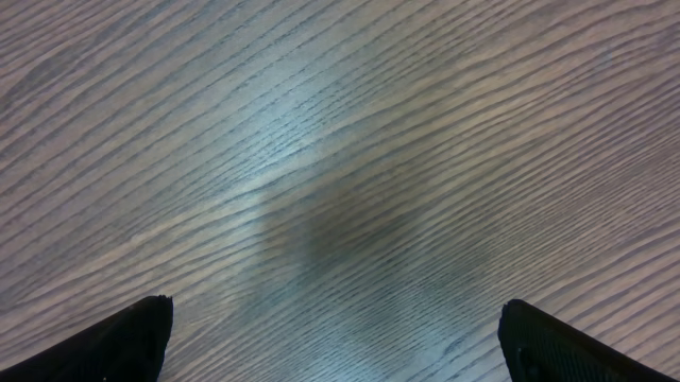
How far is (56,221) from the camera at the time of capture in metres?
0.215

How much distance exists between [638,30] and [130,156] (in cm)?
33.1

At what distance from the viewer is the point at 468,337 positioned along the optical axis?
231 millimetres

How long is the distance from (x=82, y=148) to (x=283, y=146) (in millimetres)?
124

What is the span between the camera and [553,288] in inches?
9.06

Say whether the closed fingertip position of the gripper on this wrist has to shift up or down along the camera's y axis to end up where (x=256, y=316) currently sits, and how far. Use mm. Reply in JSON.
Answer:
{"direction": "down", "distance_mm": 48}

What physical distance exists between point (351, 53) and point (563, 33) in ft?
0.446

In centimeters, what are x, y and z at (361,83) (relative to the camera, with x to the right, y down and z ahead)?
(1.6, -6.6, 21.4)

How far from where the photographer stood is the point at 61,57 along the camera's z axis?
0.207 metres

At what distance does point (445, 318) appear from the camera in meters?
0.229

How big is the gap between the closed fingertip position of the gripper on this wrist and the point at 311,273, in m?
0.131

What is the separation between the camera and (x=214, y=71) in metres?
0.211

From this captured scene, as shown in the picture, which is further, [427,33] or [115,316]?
[427,33]

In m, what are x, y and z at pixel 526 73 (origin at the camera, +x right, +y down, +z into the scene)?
(0.121, -0.074, 0.218)

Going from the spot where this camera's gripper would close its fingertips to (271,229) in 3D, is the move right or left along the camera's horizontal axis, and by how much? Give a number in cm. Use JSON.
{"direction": "left", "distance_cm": 4.1}

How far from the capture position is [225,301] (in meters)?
0.223

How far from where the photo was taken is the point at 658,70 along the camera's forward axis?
0.221m

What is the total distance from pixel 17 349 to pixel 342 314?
0.211 m

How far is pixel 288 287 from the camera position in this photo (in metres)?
0.223

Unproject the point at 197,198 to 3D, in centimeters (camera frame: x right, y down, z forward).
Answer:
(-8.8, 0.6, 21.7)

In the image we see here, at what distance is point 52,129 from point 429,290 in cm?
25.9

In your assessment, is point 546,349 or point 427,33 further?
point 427,33

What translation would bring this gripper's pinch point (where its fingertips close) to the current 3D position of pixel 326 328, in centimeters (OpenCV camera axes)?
(-0.6, 5.7, 13.2)

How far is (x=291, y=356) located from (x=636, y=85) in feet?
0.939
